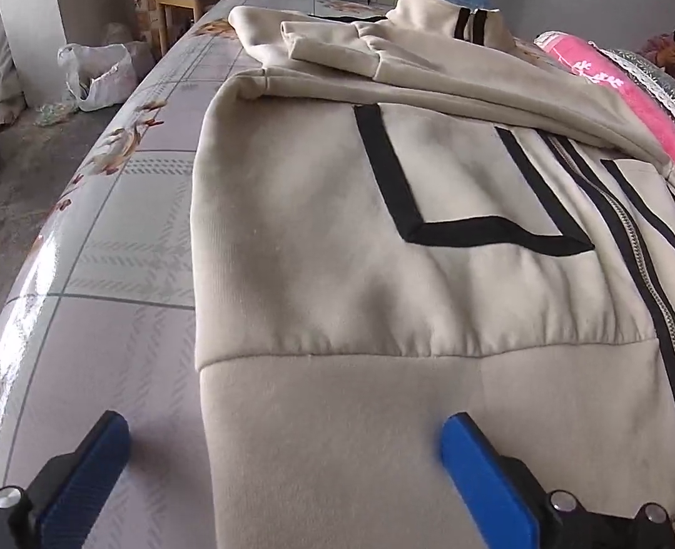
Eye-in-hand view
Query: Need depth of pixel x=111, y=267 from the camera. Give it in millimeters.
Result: 136mm
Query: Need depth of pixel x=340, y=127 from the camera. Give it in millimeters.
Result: 214mm
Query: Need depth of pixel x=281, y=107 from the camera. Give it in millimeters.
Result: 219mm
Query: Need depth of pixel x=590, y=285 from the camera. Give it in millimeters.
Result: 156mm
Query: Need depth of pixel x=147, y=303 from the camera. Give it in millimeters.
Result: 128mm
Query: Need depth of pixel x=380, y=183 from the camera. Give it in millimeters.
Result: 184mm
